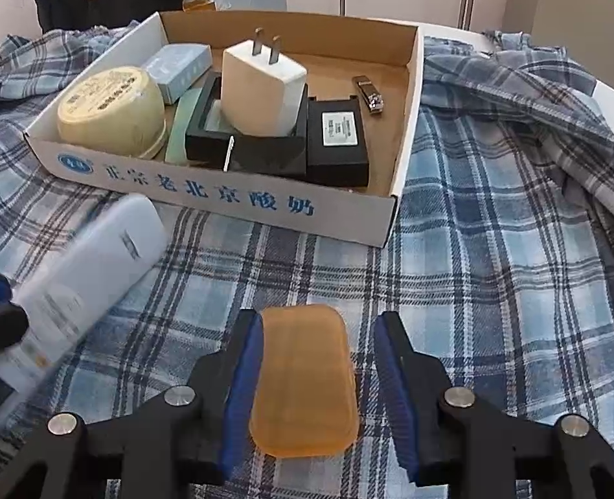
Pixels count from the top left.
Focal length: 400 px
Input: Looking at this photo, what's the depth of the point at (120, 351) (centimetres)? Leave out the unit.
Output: 16.9
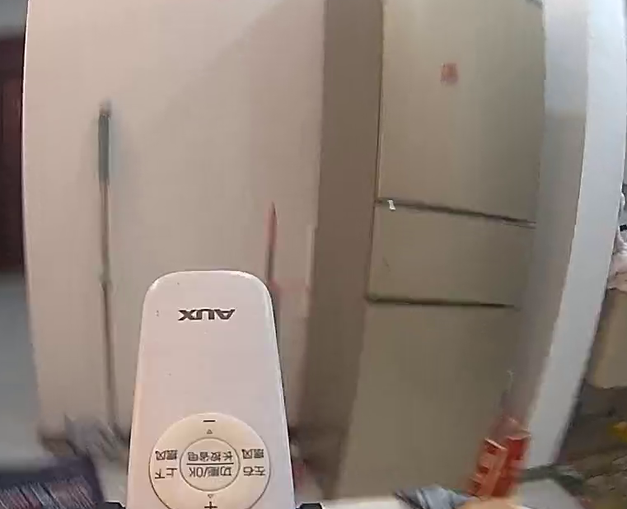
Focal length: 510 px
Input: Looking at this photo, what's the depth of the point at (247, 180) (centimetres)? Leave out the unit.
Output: 163.2
